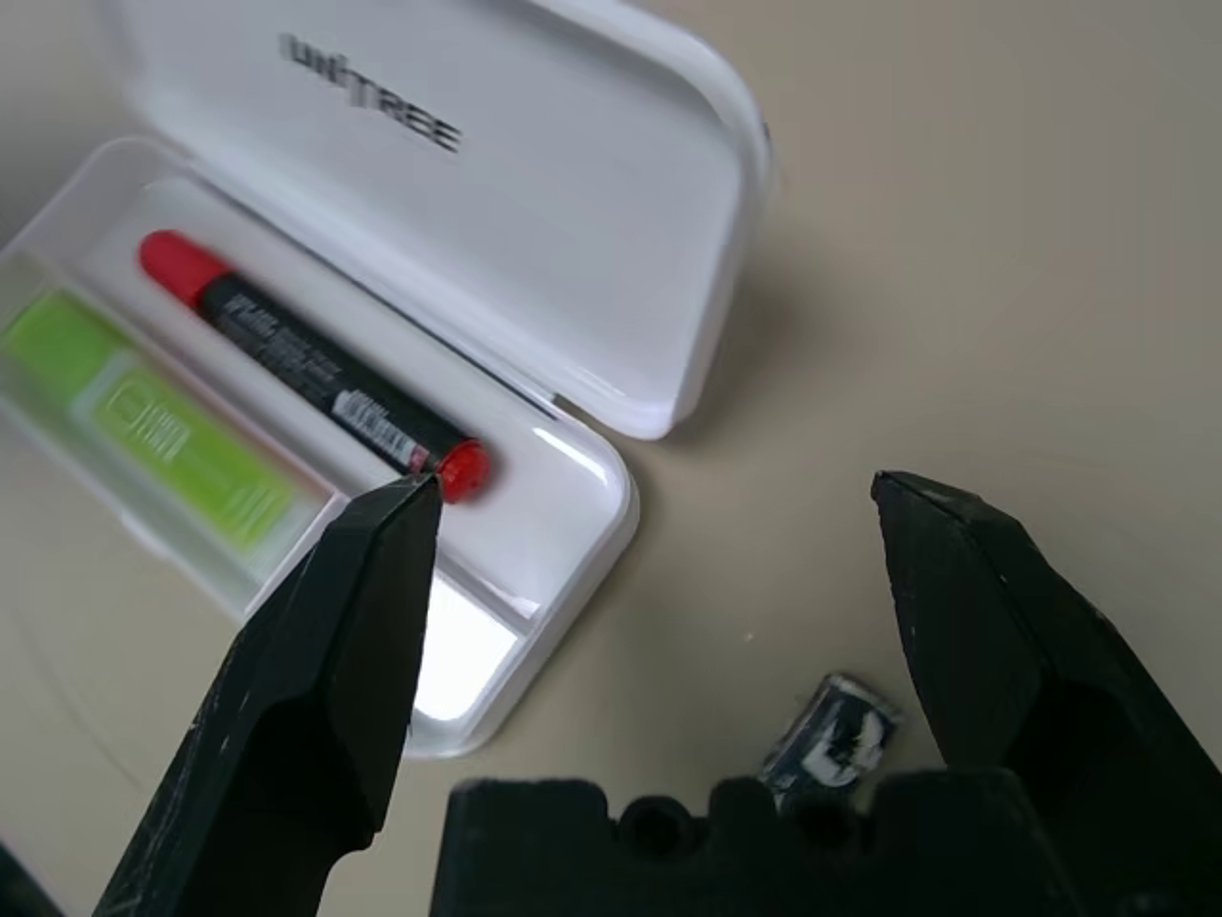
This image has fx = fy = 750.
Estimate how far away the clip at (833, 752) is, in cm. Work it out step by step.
True span ≈ 1.9 cm
Endpoints: (793, 723), (866, 776)
Span in pixels = √((866 − 793)² + (776 − 723)²) = 90 px
Distance from the camera = focal length × true span / span in pixels = 750 × 1.9 / 90 = 15.8 cm
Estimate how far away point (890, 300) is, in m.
0.20
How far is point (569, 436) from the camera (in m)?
0.19
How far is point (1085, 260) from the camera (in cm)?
19.1
